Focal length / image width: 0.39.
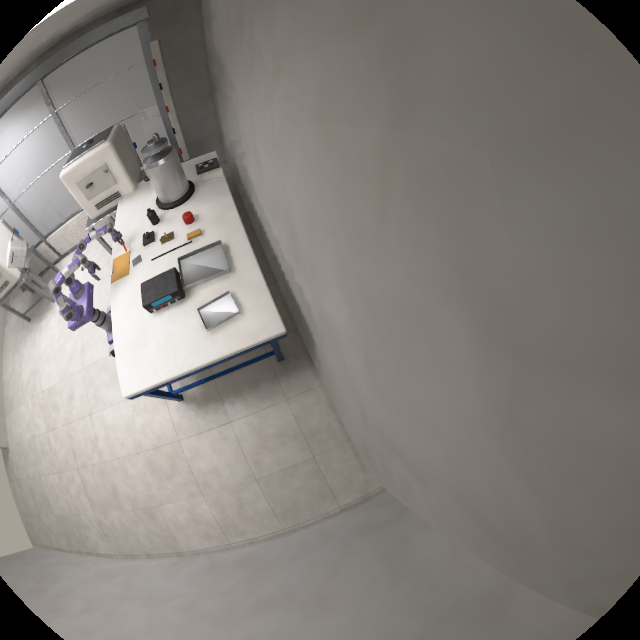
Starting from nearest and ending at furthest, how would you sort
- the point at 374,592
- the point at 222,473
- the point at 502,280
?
the point at 502,280 → the point at 374,592 → the point at 222,473

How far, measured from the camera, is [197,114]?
241.9 cm

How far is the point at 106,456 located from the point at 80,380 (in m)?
1.021

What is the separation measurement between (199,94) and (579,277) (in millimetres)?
4194

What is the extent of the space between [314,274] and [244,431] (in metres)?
1.711

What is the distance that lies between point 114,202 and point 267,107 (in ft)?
8.314

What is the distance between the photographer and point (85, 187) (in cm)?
151.2

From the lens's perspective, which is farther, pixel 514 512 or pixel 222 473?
pixel 222 473

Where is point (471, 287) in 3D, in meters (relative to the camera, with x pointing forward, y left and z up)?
(0.326, -0.231, 0.050)

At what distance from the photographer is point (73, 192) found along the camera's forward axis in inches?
57.60

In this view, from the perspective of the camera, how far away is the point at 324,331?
139.9 cm

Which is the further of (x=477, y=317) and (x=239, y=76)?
(x=239, y=76)

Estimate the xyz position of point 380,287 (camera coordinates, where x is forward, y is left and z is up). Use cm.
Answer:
(60.5, -15.2, 8.2)

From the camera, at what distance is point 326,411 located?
2208mm

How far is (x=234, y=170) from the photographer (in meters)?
2.782

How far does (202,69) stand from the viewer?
5.875ft

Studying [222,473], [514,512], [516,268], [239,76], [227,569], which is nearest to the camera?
[516,268]

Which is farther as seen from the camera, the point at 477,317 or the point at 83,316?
the point at 83,316

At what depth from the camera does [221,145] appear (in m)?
3.128

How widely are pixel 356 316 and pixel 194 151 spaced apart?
4065 millimetres

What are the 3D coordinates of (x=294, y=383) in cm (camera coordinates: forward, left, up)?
(228.2, 24.2, -60.2)

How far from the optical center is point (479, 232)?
27.1cm

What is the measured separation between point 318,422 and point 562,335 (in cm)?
220.4
